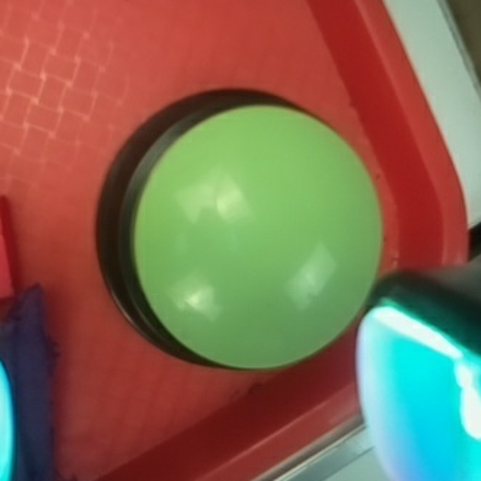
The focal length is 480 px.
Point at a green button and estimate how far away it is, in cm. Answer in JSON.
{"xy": [252, 236], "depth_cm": 12.4}
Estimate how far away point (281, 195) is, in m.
0.126
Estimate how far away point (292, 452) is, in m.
0.148
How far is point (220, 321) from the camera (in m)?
0.123
